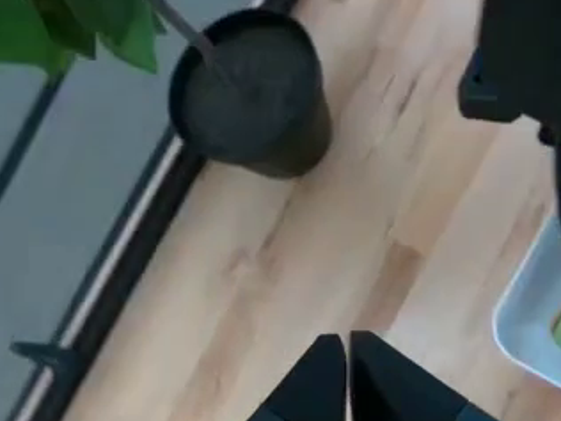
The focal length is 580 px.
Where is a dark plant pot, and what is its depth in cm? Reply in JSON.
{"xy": [251, 118], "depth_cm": 42.1}
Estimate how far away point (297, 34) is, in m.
0.42
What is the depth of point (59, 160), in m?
1.47
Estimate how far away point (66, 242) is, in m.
1.39
